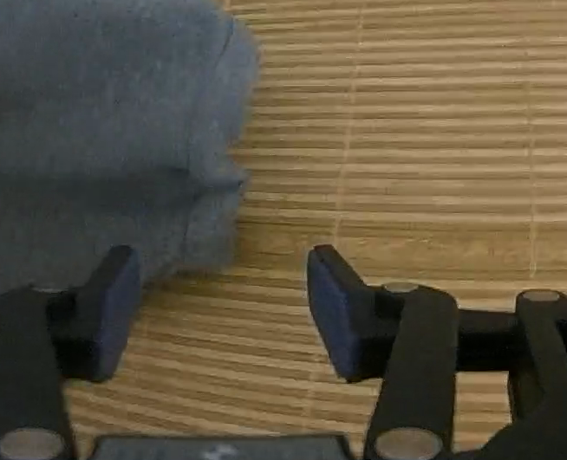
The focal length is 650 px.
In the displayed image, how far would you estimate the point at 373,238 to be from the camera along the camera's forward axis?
0.717ft

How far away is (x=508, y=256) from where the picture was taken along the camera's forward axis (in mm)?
204

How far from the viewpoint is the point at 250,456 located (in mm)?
61

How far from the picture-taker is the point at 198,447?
6.2cm
